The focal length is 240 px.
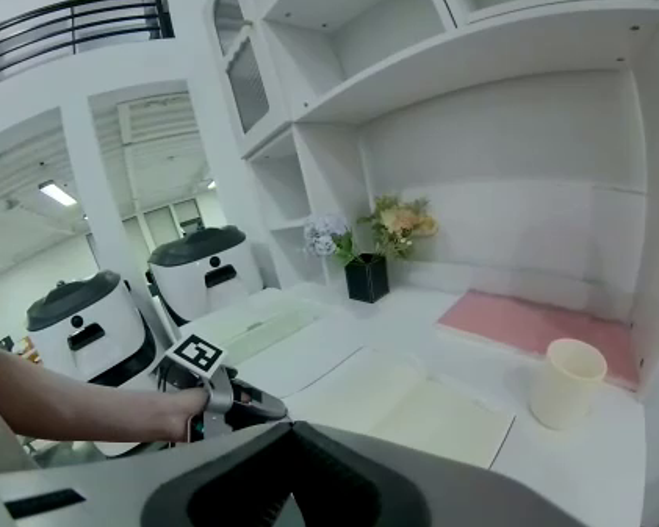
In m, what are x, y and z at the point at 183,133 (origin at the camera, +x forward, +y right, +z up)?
(2.811, -1.918, 1.894)

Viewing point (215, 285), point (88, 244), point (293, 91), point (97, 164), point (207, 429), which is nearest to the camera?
point (207, 429)

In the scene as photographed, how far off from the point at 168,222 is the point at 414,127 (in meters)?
4.240

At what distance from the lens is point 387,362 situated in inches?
15.90

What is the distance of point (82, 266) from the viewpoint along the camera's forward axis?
9.371ft

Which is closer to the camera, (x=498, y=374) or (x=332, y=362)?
(x=498, y=374)

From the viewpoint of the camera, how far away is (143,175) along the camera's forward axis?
10.308ft

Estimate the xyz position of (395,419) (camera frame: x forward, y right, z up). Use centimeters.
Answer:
(27.8, 9.7, -20.8)

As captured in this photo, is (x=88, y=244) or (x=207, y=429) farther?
(x=88, y=244)

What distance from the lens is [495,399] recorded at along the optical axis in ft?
0.885

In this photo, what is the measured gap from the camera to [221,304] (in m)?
1.075

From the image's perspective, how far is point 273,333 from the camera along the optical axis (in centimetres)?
53.2

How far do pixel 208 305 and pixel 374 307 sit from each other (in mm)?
814

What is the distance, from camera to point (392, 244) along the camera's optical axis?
0.626 meters

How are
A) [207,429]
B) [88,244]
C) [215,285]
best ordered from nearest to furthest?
[207,429]
[215,285]
[88,244]

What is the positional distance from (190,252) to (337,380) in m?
0.941

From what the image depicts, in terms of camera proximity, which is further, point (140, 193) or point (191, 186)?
point (191, 186)

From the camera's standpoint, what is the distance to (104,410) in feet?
0.478

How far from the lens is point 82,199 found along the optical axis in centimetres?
112.3

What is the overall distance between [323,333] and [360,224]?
35.5 cm

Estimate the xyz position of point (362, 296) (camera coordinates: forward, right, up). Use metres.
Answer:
(0.671, 0.094, -0.091)

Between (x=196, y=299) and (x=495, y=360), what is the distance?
112.1cm

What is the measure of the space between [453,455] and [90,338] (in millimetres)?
1226
